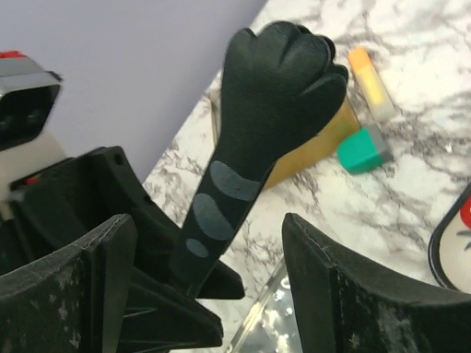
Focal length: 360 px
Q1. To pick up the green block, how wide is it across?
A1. 5.2 centimetres

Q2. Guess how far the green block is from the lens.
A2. 39.1 centimetres

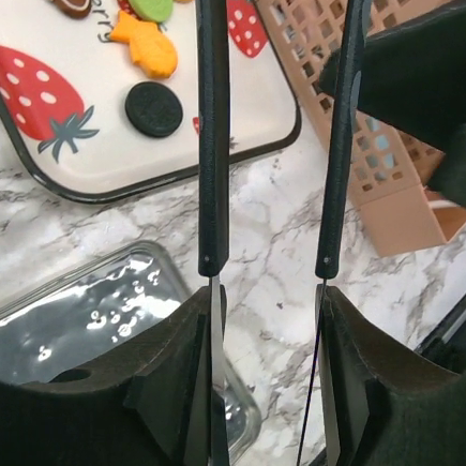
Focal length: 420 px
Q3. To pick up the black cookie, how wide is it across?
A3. 4.5 centimetres

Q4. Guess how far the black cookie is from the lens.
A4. 33.7 centimetres

